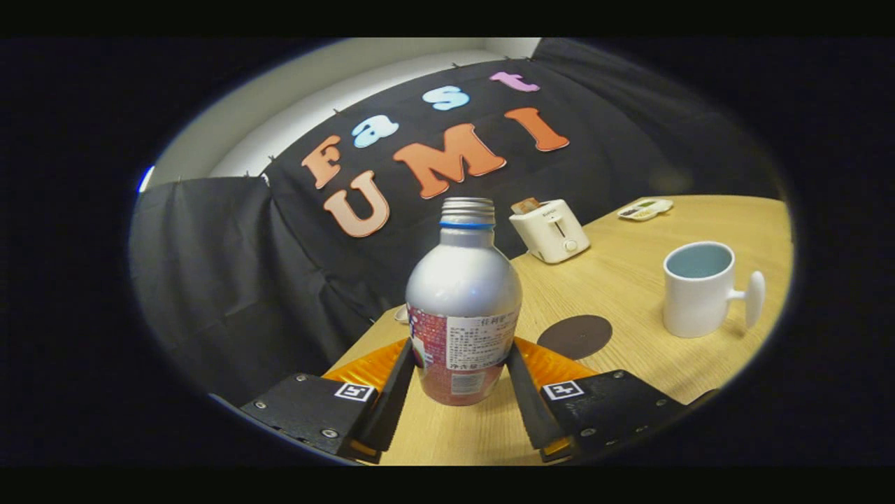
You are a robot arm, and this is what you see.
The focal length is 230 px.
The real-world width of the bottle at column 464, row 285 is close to 0.06 m.
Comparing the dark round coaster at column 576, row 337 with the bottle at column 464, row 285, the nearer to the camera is the bottle.
